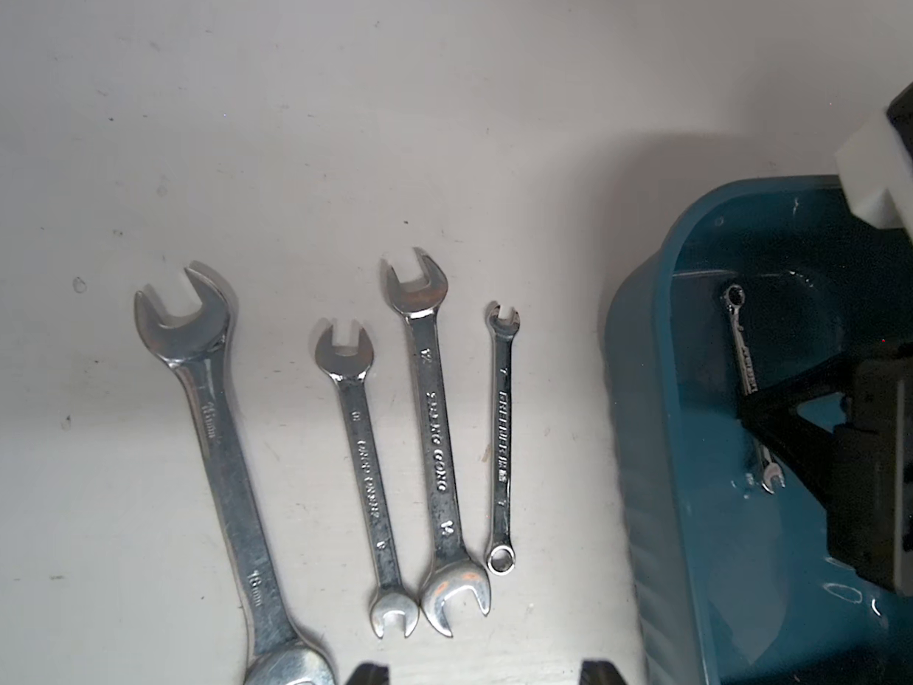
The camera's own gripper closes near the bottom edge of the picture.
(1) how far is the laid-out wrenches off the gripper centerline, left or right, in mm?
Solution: Left: 25 mm.
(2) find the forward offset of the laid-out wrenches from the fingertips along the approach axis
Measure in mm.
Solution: 121 mm.
